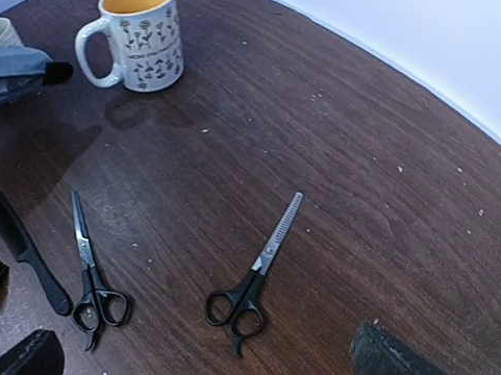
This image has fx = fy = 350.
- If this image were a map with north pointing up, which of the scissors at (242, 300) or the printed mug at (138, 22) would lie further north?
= the printed mug
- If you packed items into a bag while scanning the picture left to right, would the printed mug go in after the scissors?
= no
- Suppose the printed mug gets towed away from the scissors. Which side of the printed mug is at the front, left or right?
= left
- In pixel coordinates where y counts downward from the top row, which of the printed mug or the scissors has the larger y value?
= the scissors
